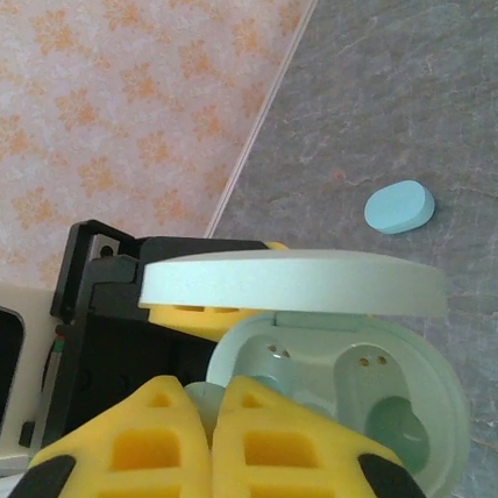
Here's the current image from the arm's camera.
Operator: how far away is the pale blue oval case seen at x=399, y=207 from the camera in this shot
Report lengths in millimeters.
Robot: approximately 401 millimeters
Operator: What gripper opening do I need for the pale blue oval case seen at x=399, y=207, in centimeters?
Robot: approximately 6.1 centimeters
